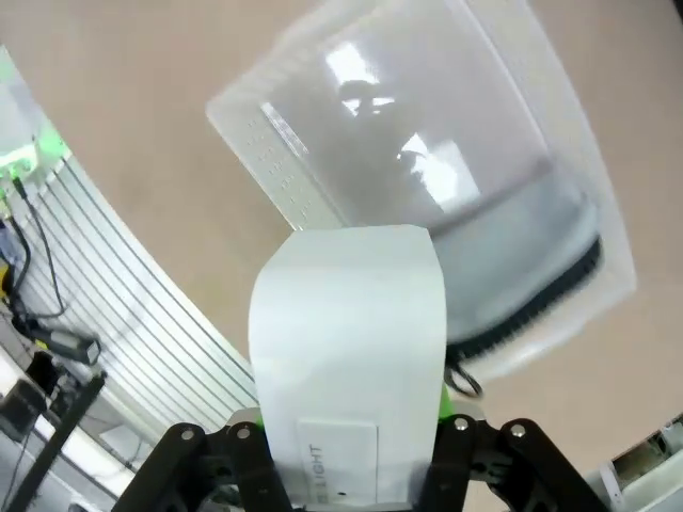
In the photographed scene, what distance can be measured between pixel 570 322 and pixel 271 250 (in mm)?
319

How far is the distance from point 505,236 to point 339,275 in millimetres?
226

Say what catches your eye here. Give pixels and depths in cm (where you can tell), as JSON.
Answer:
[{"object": "blurred basket", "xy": [268, 140]}, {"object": "power strip", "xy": [347, 353], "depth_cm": 8.5}]

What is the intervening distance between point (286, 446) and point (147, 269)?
0.511 m

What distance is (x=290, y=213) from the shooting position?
25.6 centimetres

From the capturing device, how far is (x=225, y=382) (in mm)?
612

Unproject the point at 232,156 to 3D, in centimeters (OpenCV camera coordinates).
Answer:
(-9.4, -9.1, 31.3)

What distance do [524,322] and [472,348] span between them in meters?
0.042

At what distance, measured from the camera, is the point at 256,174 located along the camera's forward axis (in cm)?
24.5

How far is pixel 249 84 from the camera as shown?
0.939ft

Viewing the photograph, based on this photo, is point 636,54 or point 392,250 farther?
point 636,54

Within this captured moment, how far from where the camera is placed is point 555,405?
41.6cm

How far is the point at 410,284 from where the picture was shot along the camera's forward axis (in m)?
0.088

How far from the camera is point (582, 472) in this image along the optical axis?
0.492m

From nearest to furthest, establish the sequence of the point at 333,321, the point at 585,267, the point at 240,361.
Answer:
the point at 333,321 < the point at 585,267 < the point at 240,361

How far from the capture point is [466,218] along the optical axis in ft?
1.037

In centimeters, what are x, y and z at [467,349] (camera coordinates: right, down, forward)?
(8.9, 6.1, 25.8)
